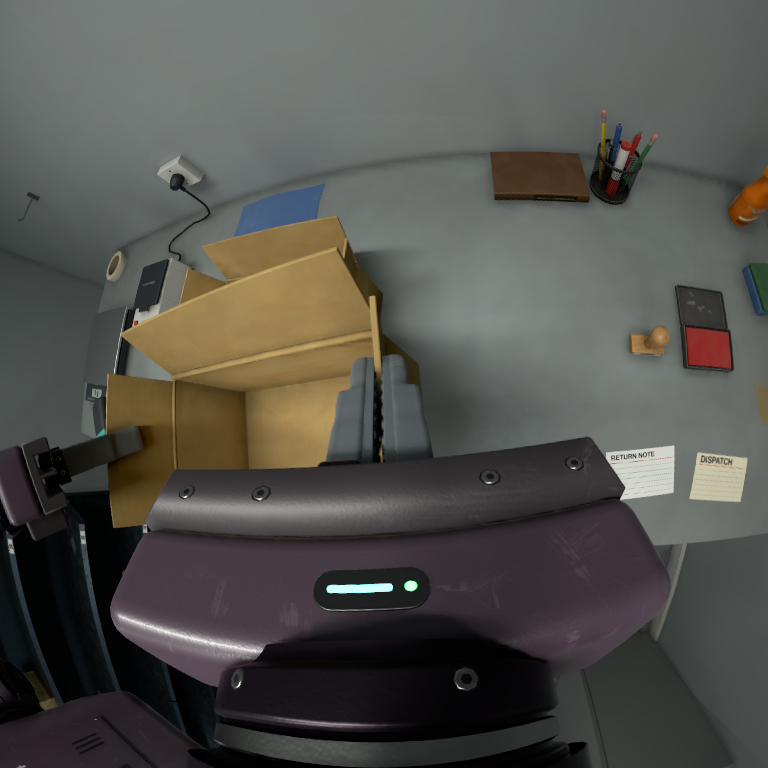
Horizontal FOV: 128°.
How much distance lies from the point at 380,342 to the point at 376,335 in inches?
0.42

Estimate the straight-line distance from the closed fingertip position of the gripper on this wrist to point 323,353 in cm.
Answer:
10.1

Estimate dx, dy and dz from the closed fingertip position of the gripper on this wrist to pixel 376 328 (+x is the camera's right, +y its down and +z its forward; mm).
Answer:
(-2, -20, -11)

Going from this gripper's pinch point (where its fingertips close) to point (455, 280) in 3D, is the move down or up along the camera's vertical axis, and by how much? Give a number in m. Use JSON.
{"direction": "up", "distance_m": 0.169}

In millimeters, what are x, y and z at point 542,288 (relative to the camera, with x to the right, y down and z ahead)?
(257, -155, 503)

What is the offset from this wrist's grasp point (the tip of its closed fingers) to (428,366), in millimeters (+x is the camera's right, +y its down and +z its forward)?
(73, -24, 384)

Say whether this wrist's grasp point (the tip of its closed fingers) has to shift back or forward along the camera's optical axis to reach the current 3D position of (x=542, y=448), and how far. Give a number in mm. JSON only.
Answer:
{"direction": "back", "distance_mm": 89}

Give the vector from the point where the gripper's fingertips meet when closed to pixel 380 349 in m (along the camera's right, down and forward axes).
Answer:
(0.000, -0.011, -0.009)

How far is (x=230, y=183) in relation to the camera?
0.71m

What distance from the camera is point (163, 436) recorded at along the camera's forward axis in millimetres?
265

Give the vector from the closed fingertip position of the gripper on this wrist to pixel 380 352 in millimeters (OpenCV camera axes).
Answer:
(0, -9, -12)

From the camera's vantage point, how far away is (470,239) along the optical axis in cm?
55.2

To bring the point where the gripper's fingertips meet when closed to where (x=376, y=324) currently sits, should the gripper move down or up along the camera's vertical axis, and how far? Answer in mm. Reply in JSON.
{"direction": "up", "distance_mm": 22}

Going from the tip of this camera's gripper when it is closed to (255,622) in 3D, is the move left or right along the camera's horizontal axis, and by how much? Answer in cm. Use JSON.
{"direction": "left", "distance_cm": 1.9}

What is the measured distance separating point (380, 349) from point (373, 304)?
0.83 inches

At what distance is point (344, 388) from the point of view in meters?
0.34

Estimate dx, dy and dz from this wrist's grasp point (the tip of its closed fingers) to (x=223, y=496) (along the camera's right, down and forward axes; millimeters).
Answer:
(-35, 30, -93)

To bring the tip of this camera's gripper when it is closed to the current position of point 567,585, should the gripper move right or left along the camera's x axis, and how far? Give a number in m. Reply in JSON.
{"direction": "right", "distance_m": 0.032}

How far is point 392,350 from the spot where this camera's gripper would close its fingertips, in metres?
0.08
